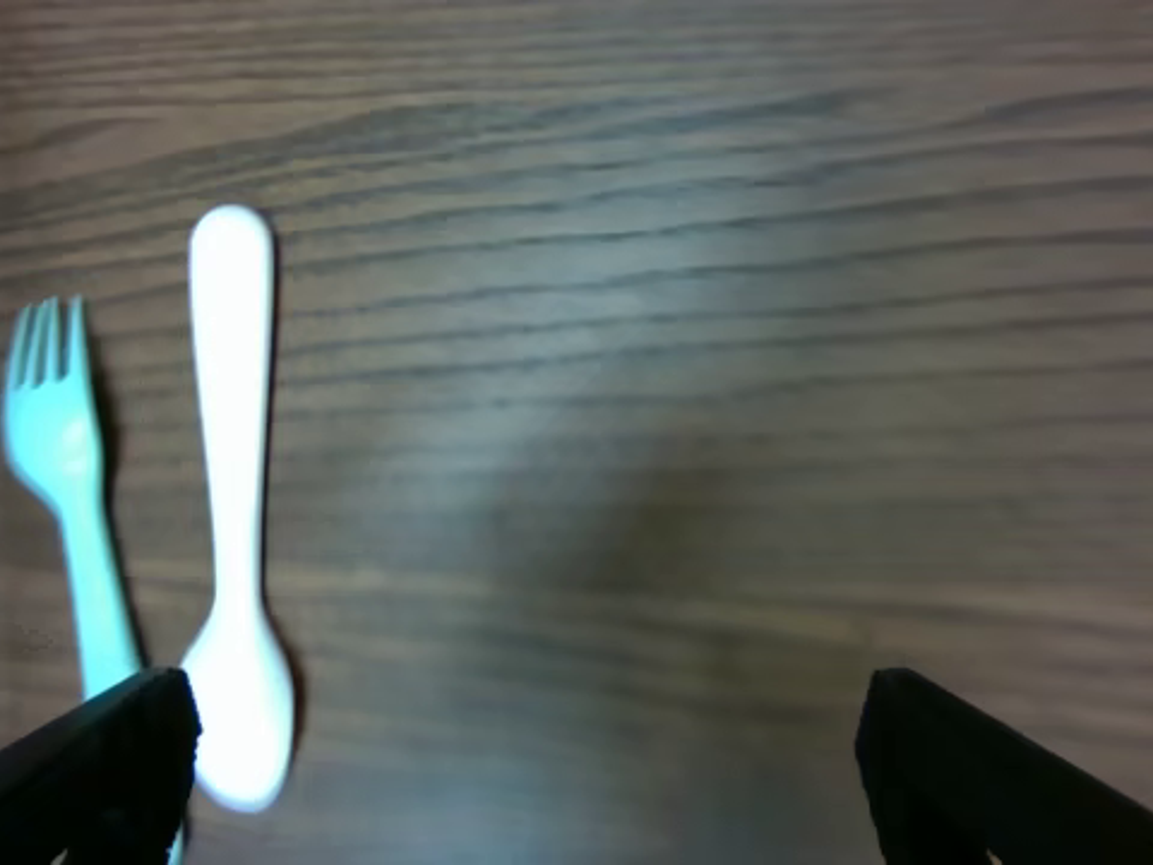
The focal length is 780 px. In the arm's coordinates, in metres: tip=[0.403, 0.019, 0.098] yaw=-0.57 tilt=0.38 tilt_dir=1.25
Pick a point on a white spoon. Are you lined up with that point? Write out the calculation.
White spoon: pixel (239, 669)
Where the gripper would land: (559, 541)
Gap right in the image ~ -0.086 m
Gap up in the image ~ -0.037 m
Image right, in the arm's axes = (cos(yaw), sin(yaw)) = (cos(-0.57), sin(-0.57)) = (0.842, -0.540)
Image up, in the arm's axes = (-sin(yaw), cos(yaw)) = (0.540, 0.842)
Move = gap right * image right + gap up * image up = -0.086 * (0.842, -0.540) + (-0.037) * (0.540, 0.842) = (-0.092, 0.015) m
New position = tip + move = (0.403, 0.019) + (-0.092, 0.015) = (0.311, 0.034) m
Distance to move = sqrt((-0.092)**2 + 0.015**2) = 0.093 m
Lined up (within 0.02 m)? 0.093 >= 0.02, so no
